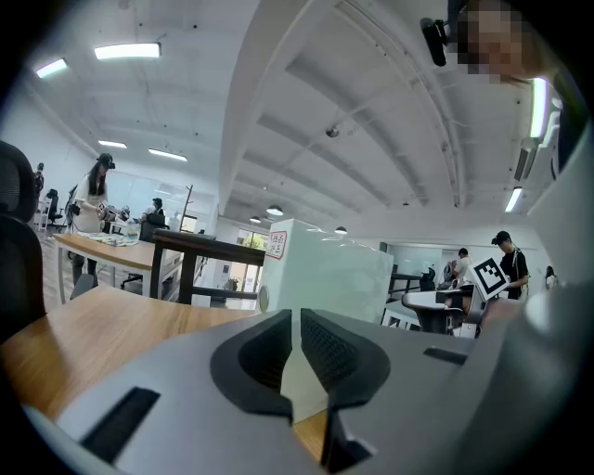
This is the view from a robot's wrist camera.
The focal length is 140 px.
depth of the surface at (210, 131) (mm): 2981
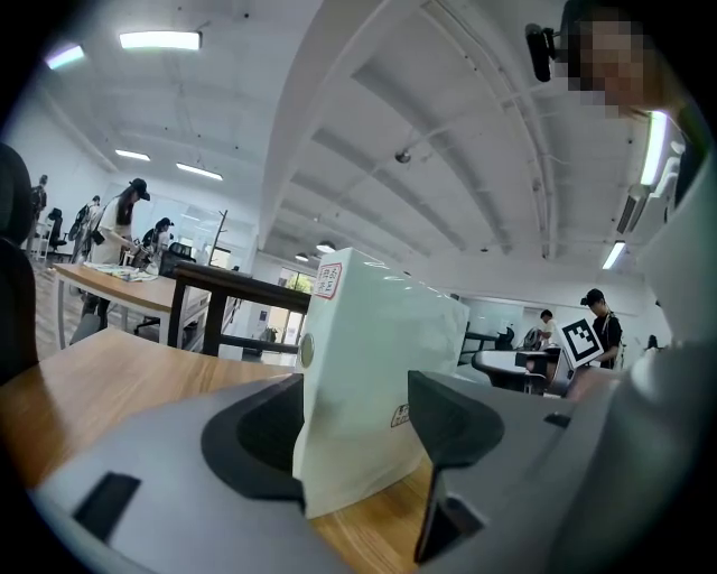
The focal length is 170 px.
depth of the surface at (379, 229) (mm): 5558
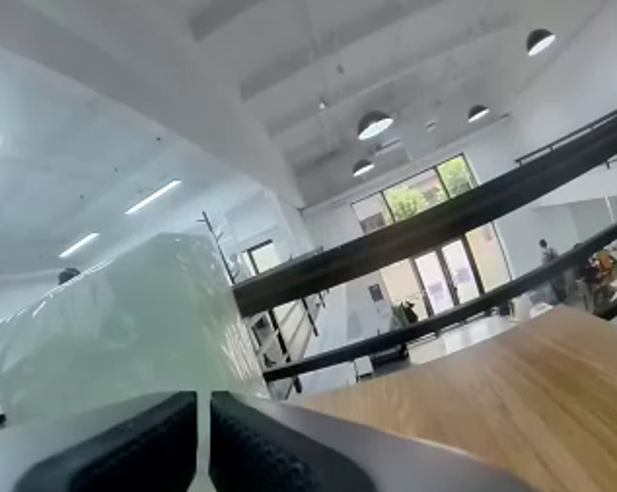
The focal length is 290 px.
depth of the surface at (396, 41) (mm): 4606
